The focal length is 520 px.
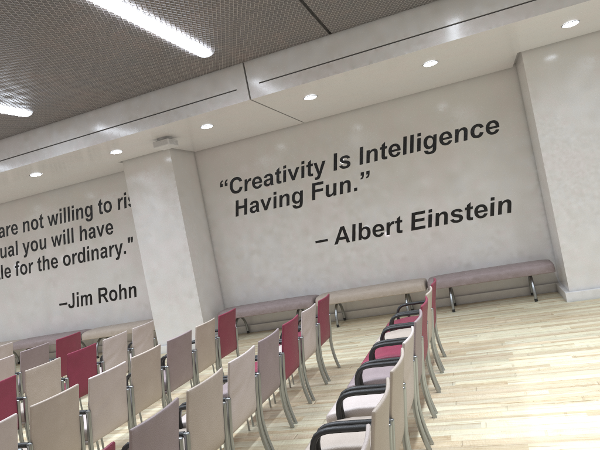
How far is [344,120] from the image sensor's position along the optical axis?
29.2 ft

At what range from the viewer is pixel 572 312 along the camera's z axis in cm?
656

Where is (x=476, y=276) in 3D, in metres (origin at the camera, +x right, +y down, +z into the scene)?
(2.66, 0.76, 7.81)

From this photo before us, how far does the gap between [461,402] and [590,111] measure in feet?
15.5

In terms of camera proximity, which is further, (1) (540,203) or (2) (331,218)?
(2) (331,218)

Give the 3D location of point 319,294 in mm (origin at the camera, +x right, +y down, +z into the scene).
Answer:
(338, 1222, 9210)

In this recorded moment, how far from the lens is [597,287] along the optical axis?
7.07 metres

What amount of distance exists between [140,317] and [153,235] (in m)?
2.14

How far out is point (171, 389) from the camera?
510 centimetres

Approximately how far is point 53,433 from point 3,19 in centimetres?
348

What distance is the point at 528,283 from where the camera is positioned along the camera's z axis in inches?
320

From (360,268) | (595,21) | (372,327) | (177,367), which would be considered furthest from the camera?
(360,268)

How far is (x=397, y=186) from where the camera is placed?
28.4 ft

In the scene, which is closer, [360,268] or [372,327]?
[372,327]

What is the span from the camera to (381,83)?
24.2ft

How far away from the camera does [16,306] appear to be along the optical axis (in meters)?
11.4

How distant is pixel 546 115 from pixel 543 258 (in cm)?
224

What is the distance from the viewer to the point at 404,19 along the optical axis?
6.18 meters

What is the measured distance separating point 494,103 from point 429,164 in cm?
135

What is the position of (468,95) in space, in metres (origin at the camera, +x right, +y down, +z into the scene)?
(2.67, -2.07, 8.24)

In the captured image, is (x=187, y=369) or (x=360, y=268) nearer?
(x=187, y=369)

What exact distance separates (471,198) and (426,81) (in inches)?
79.1

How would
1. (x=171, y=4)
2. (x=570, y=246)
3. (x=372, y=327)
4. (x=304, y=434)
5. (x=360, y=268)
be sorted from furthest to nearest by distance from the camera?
1. (x=360, y=268)
2. (x=372, y=327)
3. (x=570, y=246)
4. (x=171, y=4)
5. (x=304, y=434)
